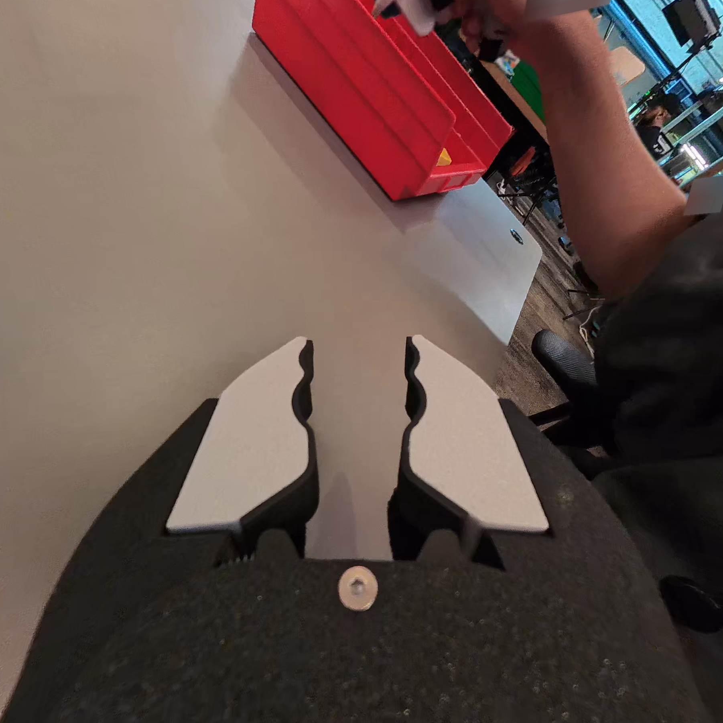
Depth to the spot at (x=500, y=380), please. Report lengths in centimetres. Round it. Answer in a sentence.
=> Along the camera's viewing axis, the spot at (x=500, y=380) is 164 centimetres out.
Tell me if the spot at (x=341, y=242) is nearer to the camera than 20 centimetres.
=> no
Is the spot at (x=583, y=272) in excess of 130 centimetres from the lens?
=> yes
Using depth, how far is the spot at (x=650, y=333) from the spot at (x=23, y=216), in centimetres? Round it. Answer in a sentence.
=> Measured point to point, the spot at (x=650, y=333) and the spot at (x=23, y=216) are 45 centimetres apart.
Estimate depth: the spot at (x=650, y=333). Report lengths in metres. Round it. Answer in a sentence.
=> Along the camera's viewing axis, the spot at (x=650, y=333) is 0.29 metres out.
